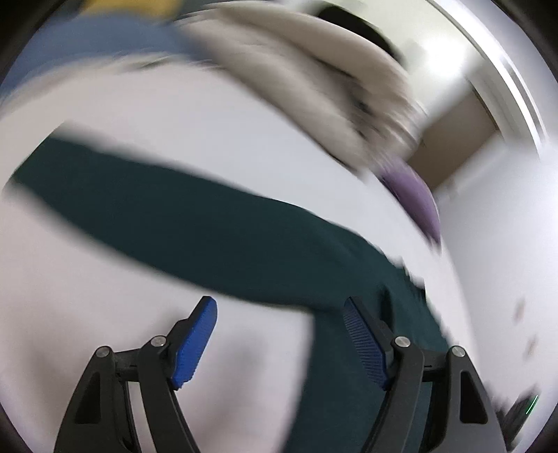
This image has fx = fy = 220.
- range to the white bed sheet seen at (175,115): 0.25 meters
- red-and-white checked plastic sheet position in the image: Not found
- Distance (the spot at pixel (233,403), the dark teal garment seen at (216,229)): 0.14 meters
